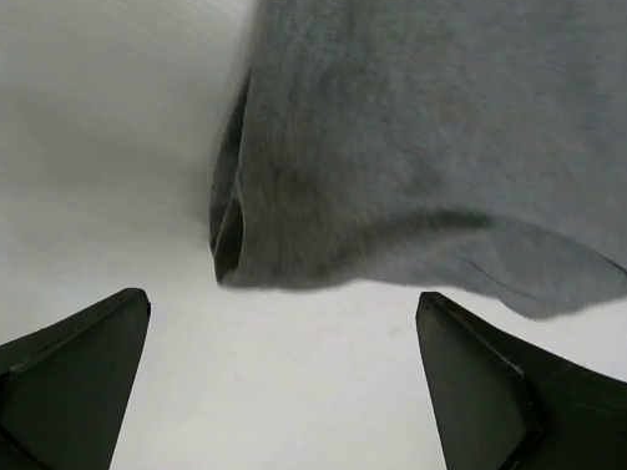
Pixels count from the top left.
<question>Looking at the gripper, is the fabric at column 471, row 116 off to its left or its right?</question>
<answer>right</answer>
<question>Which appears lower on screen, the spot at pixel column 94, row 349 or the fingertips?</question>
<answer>the spot at pixel column 94, row 349</answer>
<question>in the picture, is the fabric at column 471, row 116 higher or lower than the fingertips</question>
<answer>higher</answer>
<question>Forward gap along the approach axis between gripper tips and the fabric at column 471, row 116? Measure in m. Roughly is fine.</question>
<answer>0.08 metres</answer>
